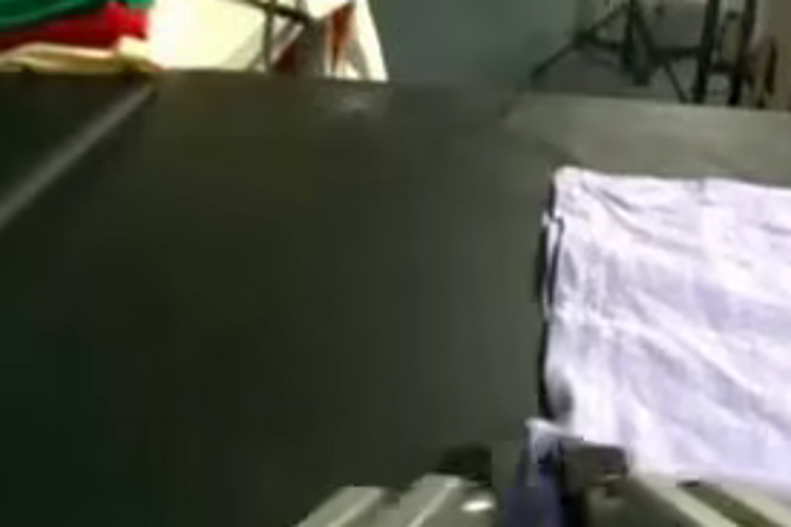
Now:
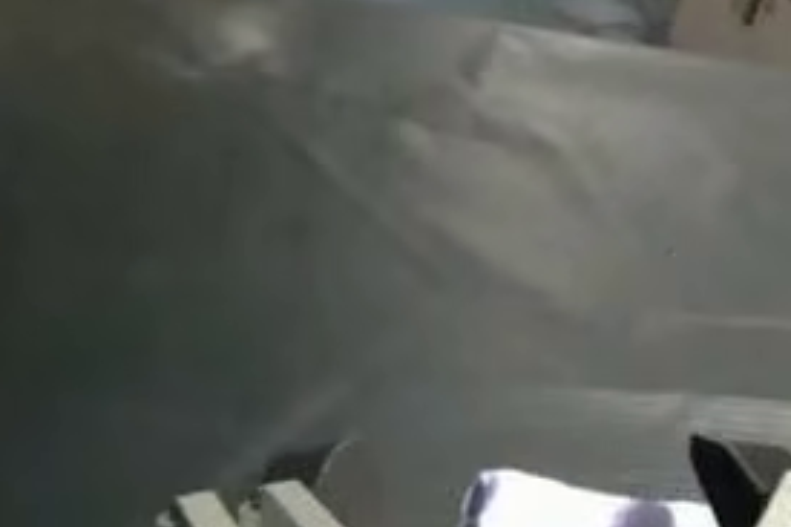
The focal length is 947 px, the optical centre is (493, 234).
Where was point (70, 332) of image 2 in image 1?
[261, 217]
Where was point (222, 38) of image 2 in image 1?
[341, 106]
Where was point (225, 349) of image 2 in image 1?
[348, 223]
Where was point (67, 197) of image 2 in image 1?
[254, 170]
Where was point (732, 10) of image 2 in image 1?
hidden
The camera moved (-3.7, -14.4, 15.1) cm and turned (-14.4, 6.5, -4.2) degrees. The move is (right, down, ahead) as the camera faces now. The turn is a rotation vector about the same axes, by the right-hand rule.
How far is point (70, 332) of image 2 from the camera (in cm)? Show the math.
Same point in image 1: (261, 217)
Lens distortion: small
With the camera's turn undone = (261, 217) rotated by (14.4, -6.5, 4.2) degrees = (142, -55)
Shift in y = -55 - 332 = -387 px
Pixels from centre = -55 - 234 = -289 px
Depth = (focal length × move down - pixels from centre × move ahead) / shift = (947 × (-14.4) - (-289) × 15.1) / (-387) = (-13636.8 - (-4363.9)) / (-387) = -9272.9 / (-387) = 24.0 cm
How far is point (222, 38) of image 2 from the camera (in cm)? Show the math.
Same point in image 1: (341, 106)
Lens distortion: small
With the camera's turn undone = (341, 106) rotated by (14.4, -6.5, 4.2) degrees = (233, -174)
Shift in y = -174 - 38 = -212 px
Pixels from centre = -174 - 234 = -408 px
Depth = (focal length × move down - pixels from centre × move ahead) / shift = (947 × (-14.4) - (-408) × 15.1) / (-212) = (-13636.8 - (-6160.8)) / (-212) = -7476 / (-212) = 35.3 cm
